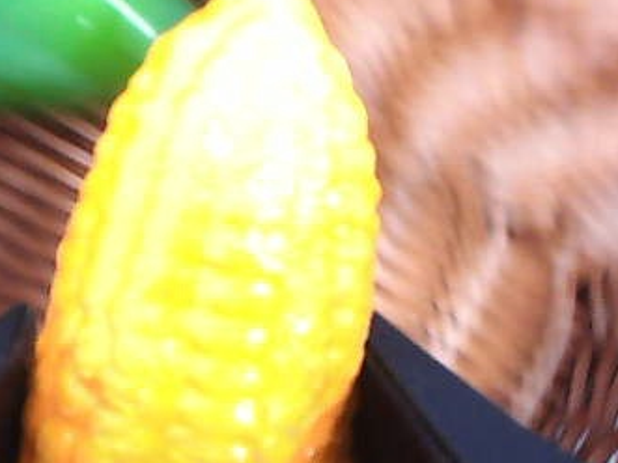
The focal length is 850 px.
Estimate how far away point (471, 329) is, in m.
0.18
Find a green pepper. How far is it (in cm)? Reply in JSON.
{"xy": [30, 12], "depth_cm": 14.4}
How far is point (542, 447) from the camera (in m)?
0.08
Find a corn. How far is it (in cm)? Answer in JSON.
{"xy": [200, 348], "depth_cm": 8.6}
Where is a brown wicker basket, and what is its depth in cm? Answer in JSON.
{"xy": [561, 58], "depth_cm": 14.0}
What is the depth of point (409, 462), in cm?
9.1
